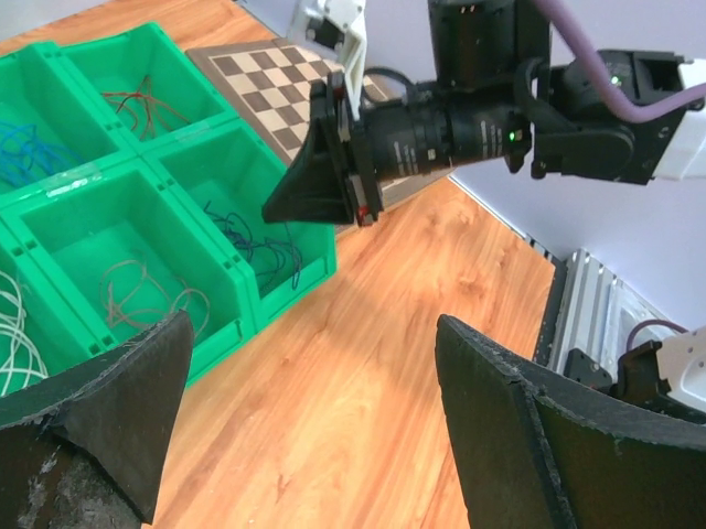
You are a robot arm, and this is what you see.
Q1. Depth reading at pixel 81,146?
A1. Maybe 42.6 cm.

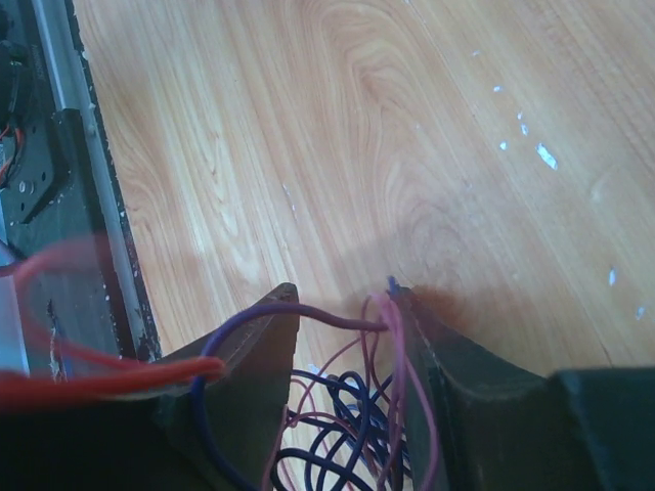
Q2. Depth reading at pixel 218,159?
A2. Maybe 21.7 cm.

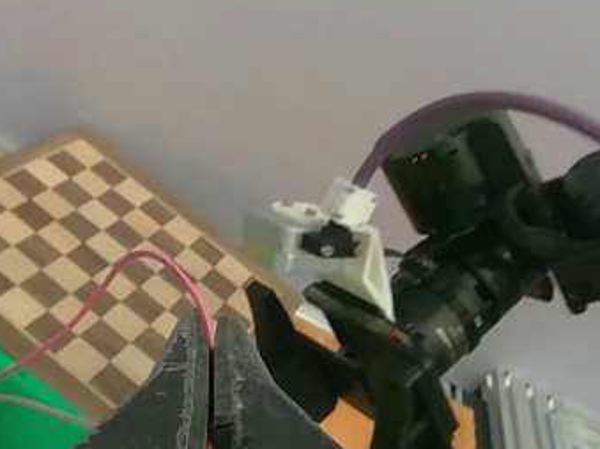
Q3. Depth reading at pixel 393,297?
A3. Maybe 41.6 cm.

